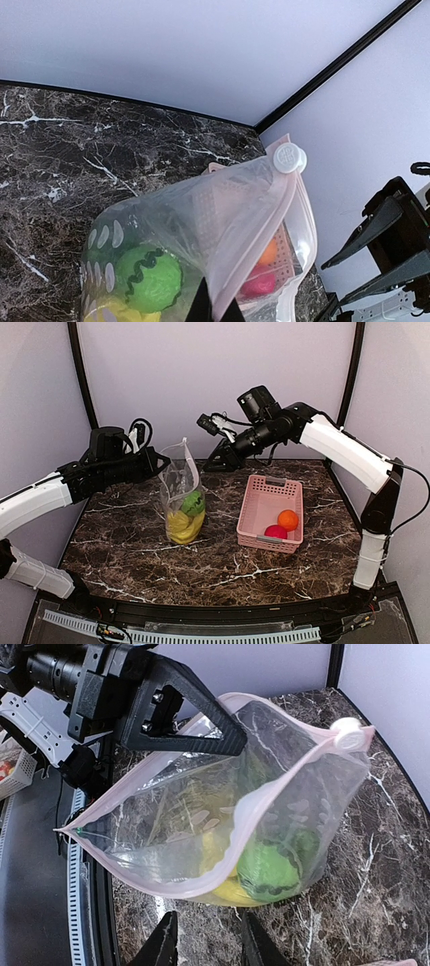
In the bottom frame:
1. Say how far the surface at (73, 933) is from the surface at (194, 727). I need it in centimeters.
about 48.7 cm
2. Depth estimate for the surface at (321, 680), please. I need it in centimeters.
about 61.1 cm
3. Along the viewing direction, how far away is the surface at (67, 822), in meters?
about 0.522 m
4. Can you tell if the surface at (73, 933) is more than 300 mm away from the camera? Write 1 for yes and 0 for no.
1
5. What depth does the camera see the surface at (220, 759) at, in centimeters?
about 16.4 cm
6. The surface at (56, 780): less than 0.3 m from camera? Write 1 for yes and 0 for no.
0
